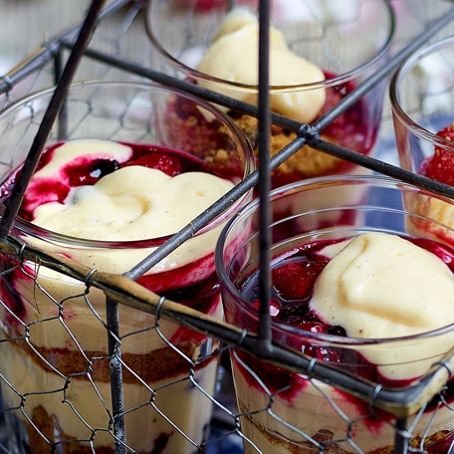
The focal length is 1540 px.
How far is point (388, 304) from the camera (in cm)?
41.0
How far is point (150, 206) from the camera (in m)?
0.453
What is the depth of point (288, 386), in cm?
40.3
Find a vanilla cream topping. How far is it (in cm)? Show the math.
Position in the image: (129, 209)
Edges: (40, 205), (217, 229)
Apparent span = sqrt((217 - 40)**2 + (229 - 205)**2) = 179 px
Actual span ~ 5.3 cm
Depth = focal length * actual span / apparent span = 1540 * 5.3 / 179 = 45.6 cm
